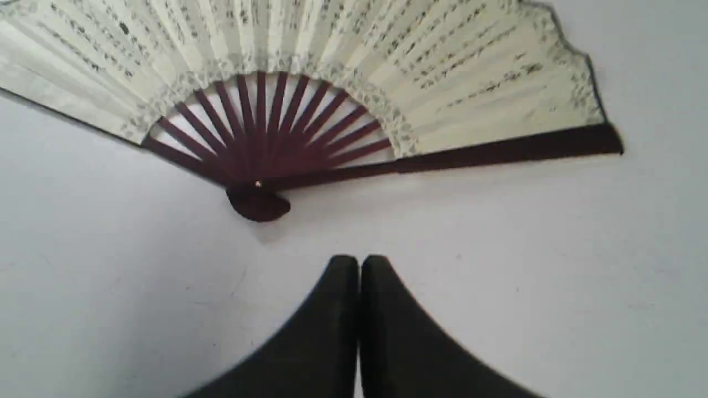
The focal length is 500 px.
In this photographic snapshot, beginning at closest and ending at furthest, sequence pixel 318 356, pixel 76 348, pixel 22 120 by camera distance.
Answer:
1. pixel 318 356
2. pixel 76 348
3. pixel 22 120

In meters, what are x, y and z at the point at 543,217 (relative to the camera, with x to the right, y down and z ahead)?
(0.154, 0.038, 0.416)

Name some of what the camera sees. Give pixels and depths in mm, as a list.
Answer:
- fan (310, 66): 452 mm

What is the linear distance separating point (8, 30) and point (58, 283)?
0.808ft

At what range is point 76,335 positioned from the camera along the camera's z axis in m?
0.377

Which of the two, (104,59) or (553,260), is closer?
(553,260)

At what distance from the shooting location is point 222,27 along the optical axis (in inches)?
18.31

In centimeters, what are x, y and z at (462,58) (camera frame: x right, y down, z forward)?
(9.5, -10.3, 45.8)

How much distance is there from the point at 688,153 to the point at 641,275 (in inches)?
4.83

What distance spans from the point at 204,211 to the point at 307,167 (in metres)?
0.092

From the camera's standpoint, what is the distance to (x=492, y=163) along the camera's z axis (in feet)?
1.393

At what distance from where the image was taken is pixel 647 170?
1.422ft

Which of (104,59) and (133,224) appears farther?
(104,59)

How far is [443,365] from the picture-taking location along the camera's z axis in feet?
0.228

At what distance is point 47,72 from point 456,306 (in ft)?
1.327

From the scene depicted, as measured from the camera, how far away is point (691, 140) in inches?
17.47

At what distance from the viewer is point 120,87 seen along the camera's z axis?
1.456 ft

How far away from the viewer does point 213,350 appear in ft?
1.230
